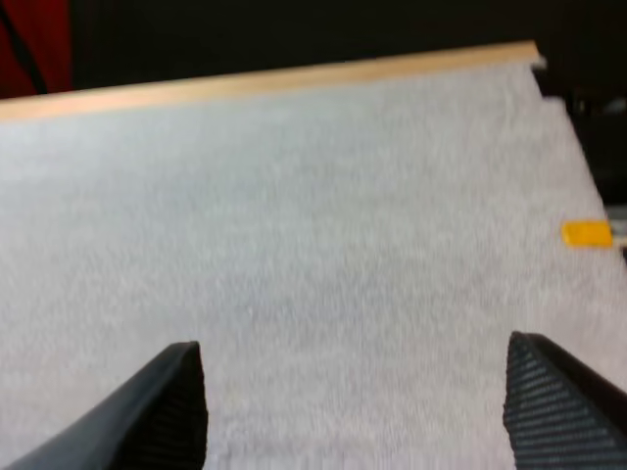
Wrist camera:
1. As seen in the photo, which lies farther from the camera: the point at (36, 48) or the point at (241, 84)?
point at (36, 48)
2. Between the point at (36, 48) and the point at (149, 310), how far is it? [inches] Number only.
44.1
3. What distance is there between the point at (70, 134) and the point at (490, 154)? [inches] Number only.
19.4
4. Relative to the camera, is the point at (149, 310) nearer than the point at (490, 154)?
Yes
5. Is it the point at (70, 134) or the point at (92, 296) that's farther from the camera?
point at (70, 134)
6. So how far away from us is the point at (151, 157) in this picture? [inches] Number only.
25.9
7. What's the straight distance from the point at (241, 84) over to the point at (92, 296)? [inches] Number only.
14.1
